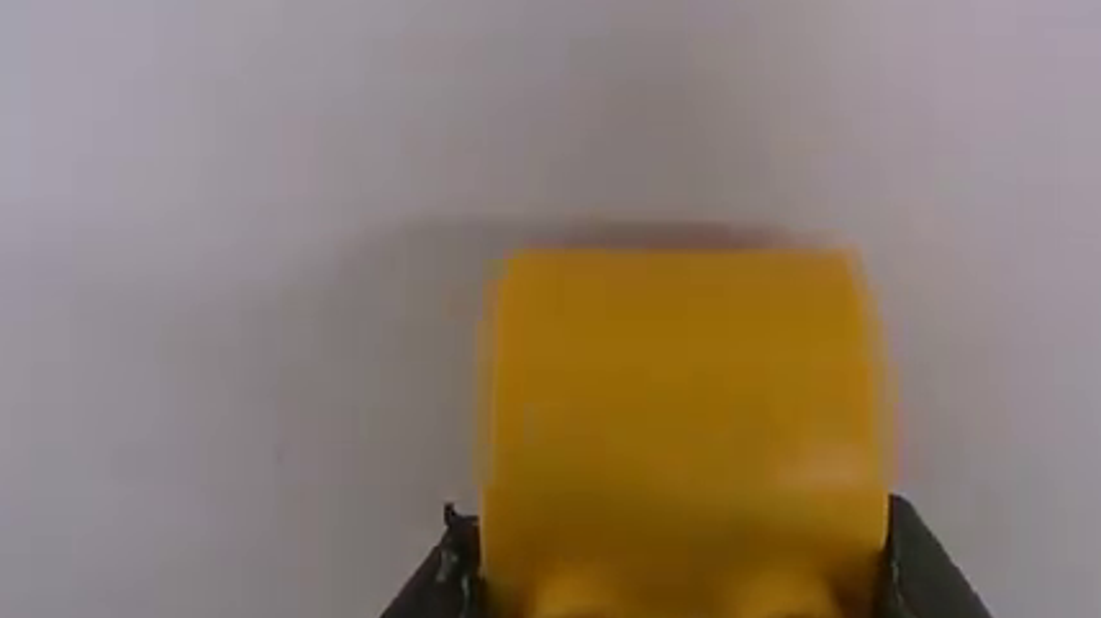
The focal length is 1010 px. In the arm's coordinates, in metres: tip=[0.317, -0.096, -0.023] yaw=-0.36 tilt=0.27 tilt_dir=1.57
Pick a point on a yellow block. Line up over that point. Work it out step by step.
Yellow block: pixel (683, 391)
Where the gripper would land: (632, 570)
Error right in the picture ≈ 0.005 m
Error up in the picture ≈ 0.023 m
Picture right, in the arm's axes = (cos(yaw), sin(yaw)) = (cos(-0.36), sin(-0.36)) = (0.936, -0.352)
Picture up, in the arm's axes = (-sin(yaw), cos(yaw)) = (0.352, 0.936)
Move = error right × picture right + error up × picture up = 0.005 × (0.936, -0.352) + 0.023 × (0.352, 0.936) = (0.013, 0.020) m
New position = tip + move = (0.317, -0.096) + (0.013, 0.020) = (0.330, -0.076) m
Distance to move = √(0.013² + 0.020²) = 0.024 m
Lined up already (within 0.02 m)? 0.024 ≥ 0.02, so no
